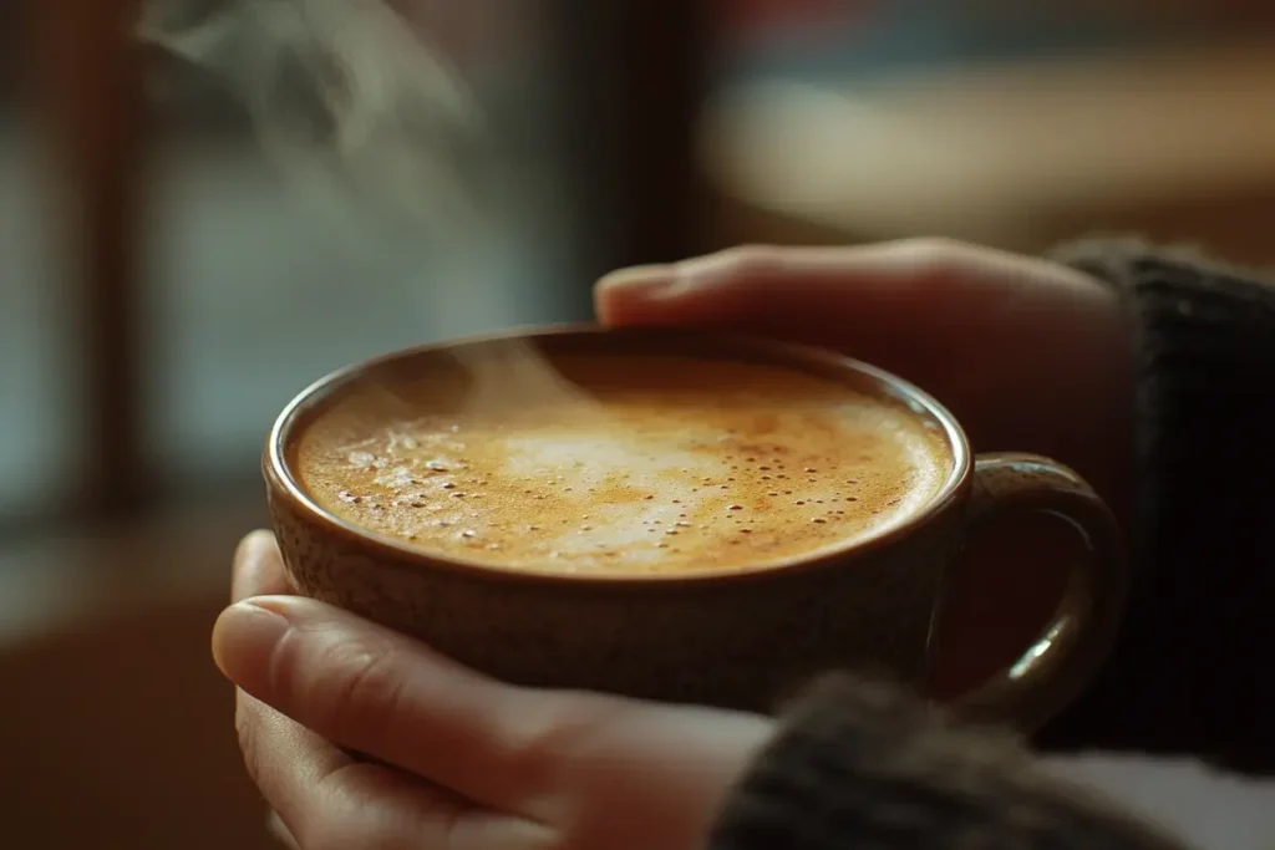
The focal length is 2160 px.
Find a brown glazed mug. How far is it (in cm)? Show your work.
Position in the image: (724, 606)
Endpoints: (283, 543), (1118, 594)
Size in the image = sqrt((1118 - 283)^2 + (594 - 543)^2) = 837 px
True size: about 12.4 cm
Depth = focal length * true size / size in the image = 2160 * 12.4 / 837 = 32.0 cm
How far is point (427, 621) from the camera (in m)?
0.320
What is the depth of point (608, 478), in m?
0.366
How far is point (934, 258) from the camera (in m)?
0.464
